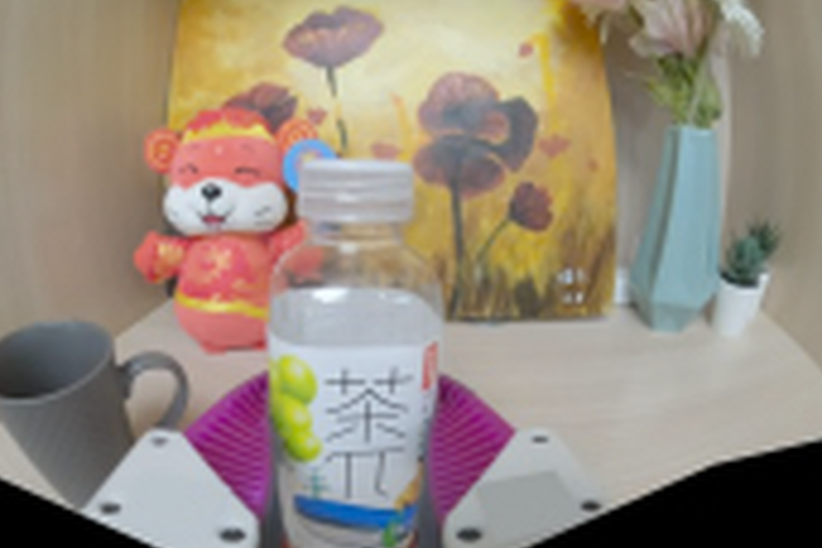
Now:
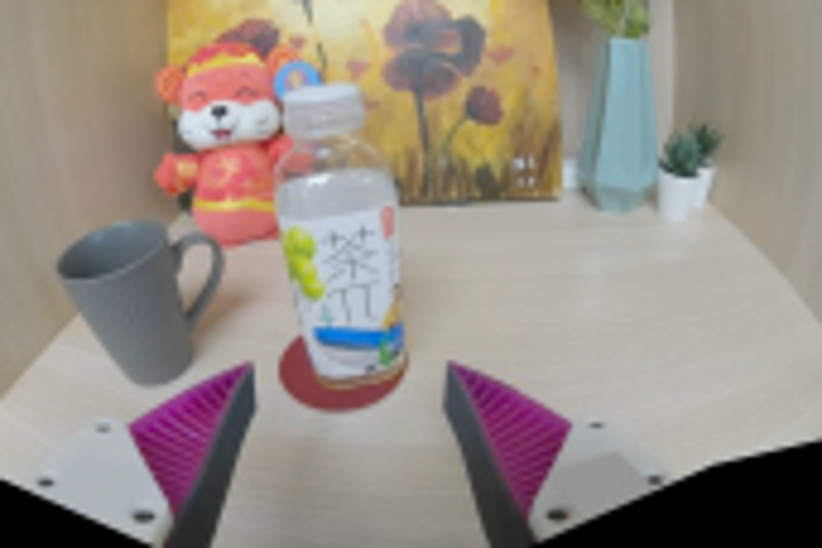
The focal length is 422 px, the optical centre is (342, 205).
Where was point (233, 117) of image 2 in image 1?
[227, 201]
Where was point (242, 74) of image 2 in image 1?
[245, 149]
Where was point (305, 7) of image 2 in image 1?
[329, 75]
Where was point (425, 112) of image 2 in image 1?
[462, 212]
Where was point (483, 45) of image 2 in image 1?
[534, 133]
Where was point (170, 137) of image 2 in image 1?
[158, 213]
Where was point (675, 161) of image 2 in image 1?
[736, 268]
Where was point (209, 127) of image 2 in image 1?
[197, 210]
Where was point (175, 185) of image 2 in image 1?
[156, 271]
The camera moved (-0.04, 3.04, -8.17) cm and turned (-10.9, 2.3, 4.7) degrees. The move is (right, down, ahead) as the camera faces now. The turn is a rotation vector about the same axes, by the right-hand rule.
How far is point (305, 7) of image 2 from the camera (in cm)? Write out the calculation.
Match in image 1: (329, 75)
Lens distortion: too large to triangulate
Depth by eye ≈ 47.5 cm
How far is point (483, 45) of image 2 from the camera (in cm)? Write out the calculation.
Match in image 1: (534, 133)
Lens distortion: too large to triangulate
Depth by eye ≈ 44.3 cm
